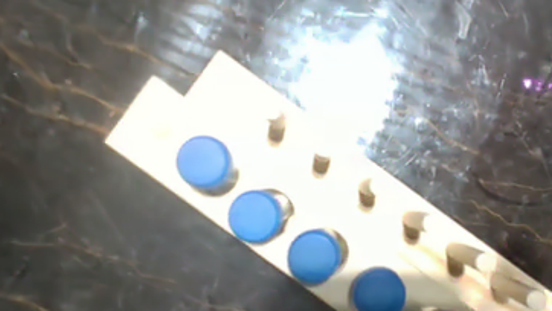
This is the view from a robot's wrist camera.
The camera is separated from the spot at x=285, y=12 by 0.379 m.
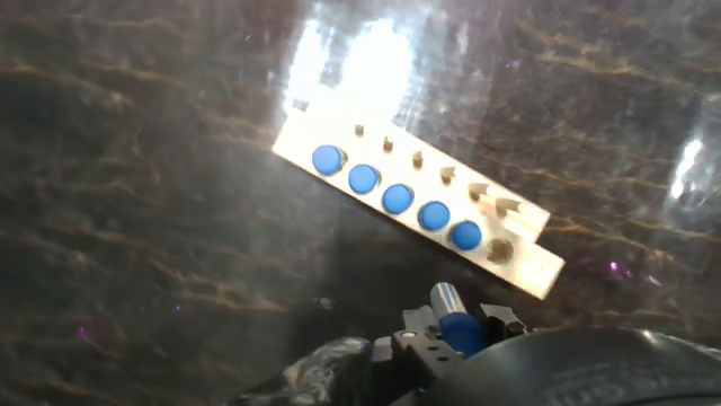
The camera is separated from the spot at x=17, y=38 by 0.450 m.
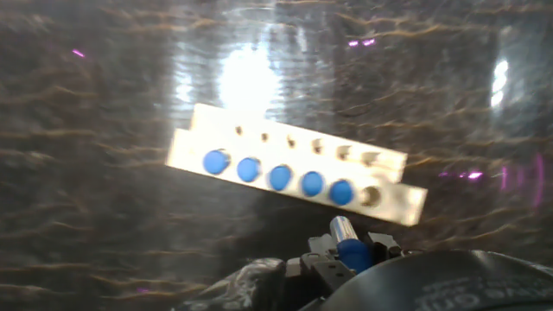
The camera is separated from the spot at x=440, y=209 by 0.456 m.
